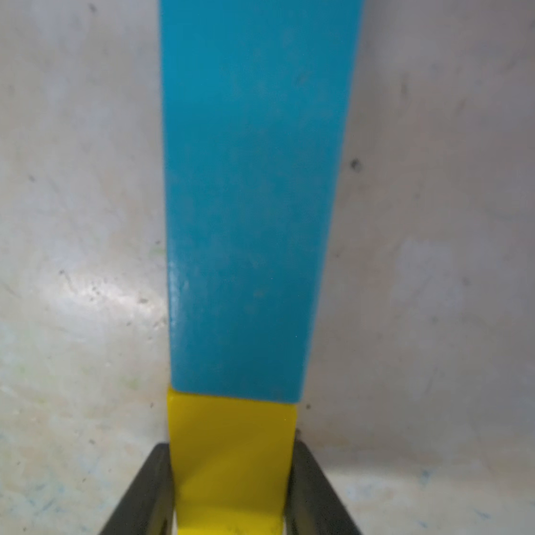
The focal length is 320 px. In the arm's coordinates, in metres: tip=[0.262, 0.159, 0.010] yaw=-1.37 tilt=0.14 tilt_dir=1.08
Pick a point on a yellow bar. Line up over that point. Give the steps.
Yellow bar: at (231, 472)
Where the gripper would land: (233, 450)
Gap right in the picture ≈ 0.001 m
Gap up in the picture ≈ 0.006 m (measured parallel to the ground, though from here the point appears below the landing spot)
Picture right, in the arm's axes = (cos(yaw), sin(yaw)) = (cos(-1.37), sin(-1.37)) = (0.199, -0.980)
Picture up, in the arm's axes = (-sin(yaw), cos(yaw)) = (0.980, 0.199)
Move = gap right × picture right + gap up × picture up = 0.001 × (0.199, -0.980) + 0.006 × (0.980, 0.199) = (0.006, 0.000) m
New position = tip + move = (0.262, 0.159) + (0.006, 0.000) = (0.268, 0.159) m
Length of the move = √(0.006² + 0.000²) = 0.006 m
Lined up before the move (within 0.02 m)? 0.006 < 0.02, so yes
